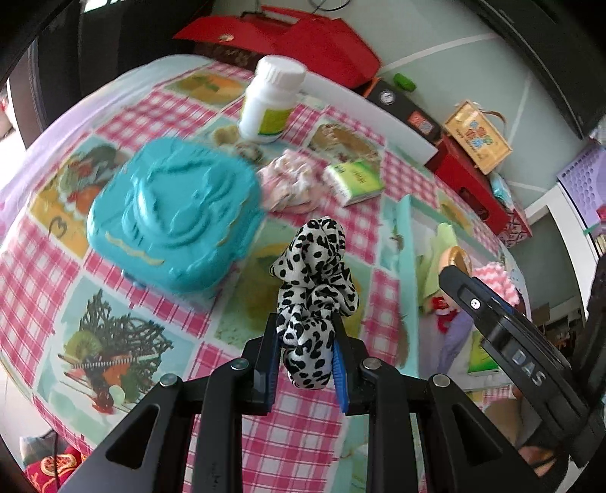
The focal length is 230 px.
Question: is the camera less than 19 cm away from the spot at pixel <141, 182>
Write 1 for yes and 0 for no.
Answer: 1

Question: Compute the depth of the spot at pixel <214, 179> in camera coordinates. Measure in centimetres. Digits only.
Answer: 9.9

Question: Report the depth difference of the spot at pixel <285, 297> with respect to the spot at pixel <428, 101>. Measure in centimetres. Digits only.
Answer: -42.0

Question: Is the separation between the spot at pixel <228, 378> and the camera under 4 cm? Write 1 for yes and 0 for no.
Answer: 0

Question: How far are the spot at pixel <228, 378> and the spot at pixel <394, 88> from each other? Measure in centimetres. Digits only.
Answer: 51.6

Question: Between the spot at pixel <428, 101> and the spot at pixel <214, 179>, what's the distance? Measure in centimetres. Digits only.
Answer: 78.0

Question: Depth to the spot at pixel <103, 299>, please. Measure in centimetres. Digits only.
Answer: 12.7

